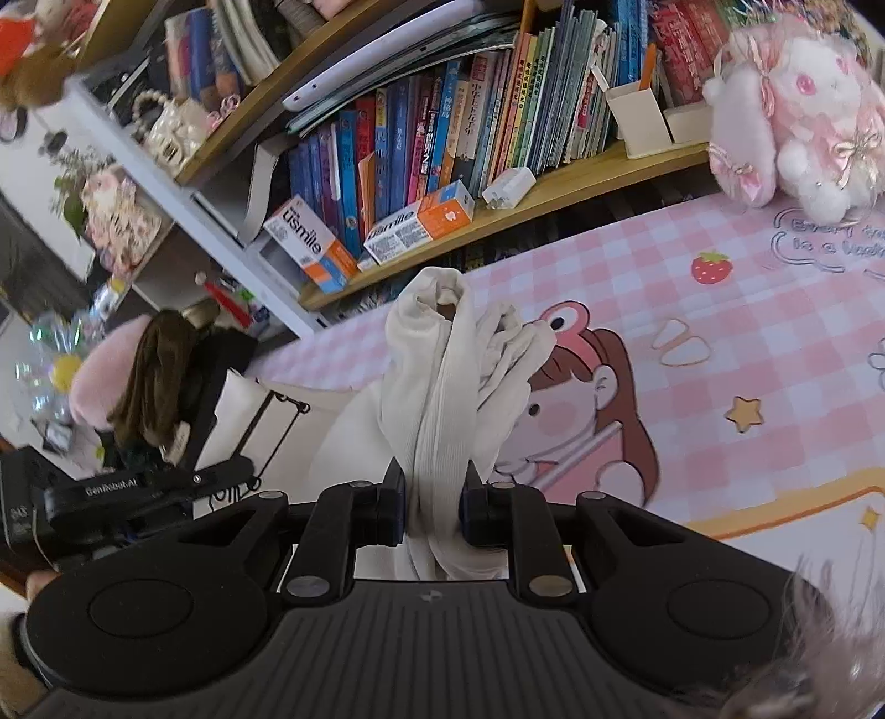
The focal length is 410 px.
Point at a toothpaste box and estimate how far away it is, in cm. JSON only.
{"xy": [293, 225], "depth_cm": 50.4}
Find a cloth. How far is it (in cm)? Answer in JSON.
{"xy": [145, 413], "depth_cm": 59.2}
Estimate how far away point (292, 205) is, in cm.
50.1
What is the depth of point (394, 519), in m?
0.091
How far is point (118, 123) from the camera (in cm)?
38.5
